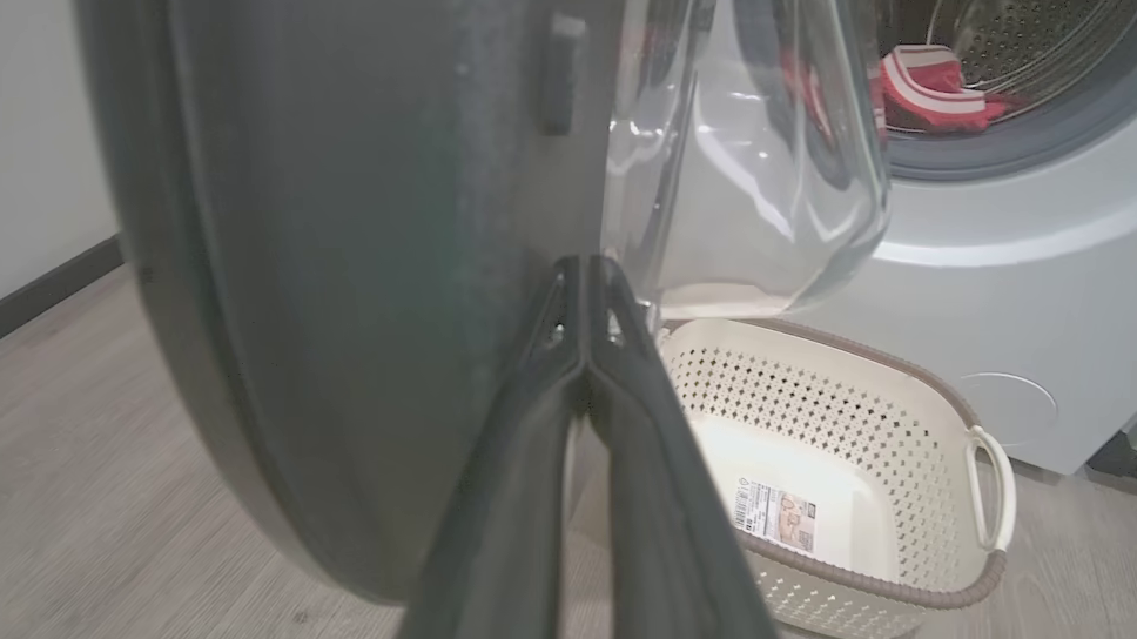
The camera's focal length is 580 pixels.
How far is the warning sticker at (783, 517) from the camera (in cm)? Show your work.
Real span: about 8.6 cm
Edge pixels: (735, 501), (814, 528)
Apparent span = sqrt((814 - 735)^2 + (528 - 501)^2) = 83 px
Depth = focal length * real span / apparent span = 580 * 8.6 / 83 = 60.1 cm
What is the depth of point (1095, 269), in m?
0.499
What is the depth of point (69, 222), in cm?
76.5
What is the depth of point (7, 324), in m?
0.717
